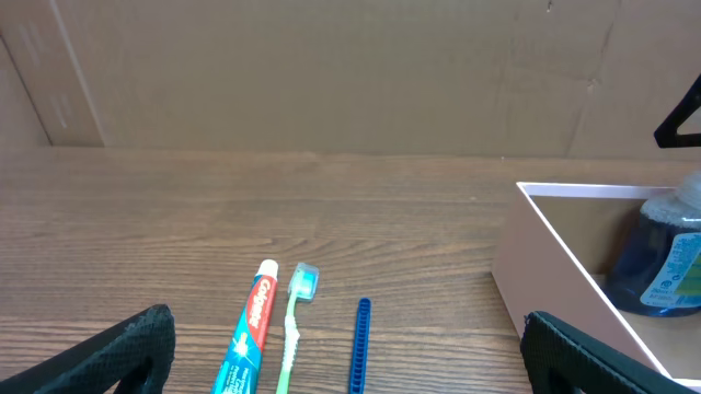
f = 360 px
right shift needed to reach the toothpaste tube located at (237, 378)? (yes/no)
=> No
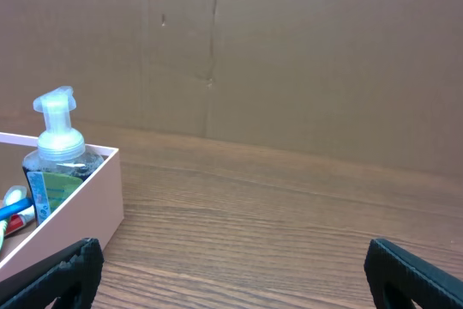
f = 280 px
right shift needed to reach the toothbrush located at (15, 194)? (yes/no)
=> No
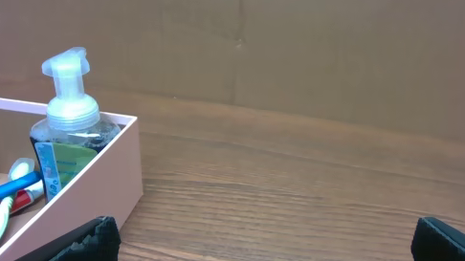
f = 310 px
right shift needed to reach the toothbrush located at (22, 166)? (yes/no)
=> No
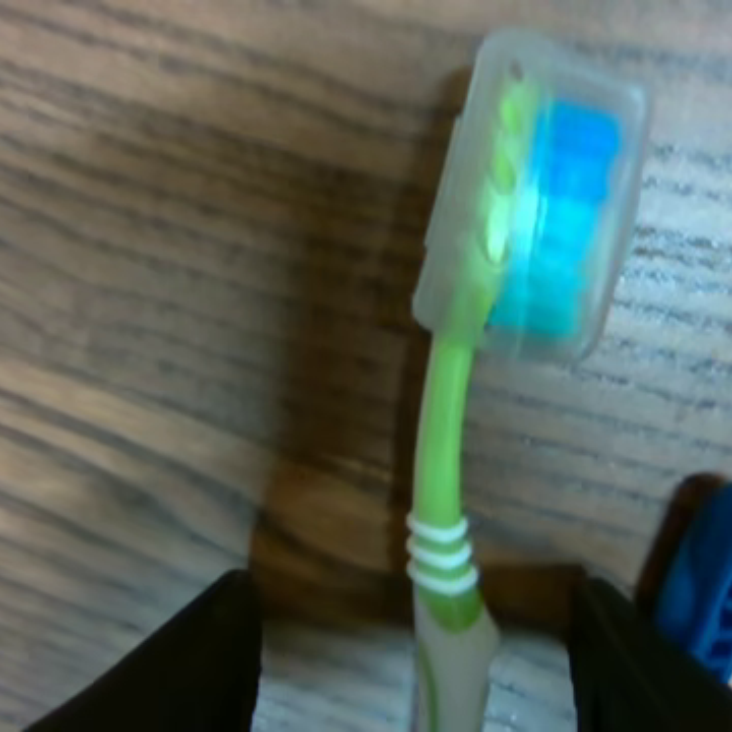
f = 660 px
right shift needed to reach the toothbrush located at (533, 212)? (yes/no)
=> Yes
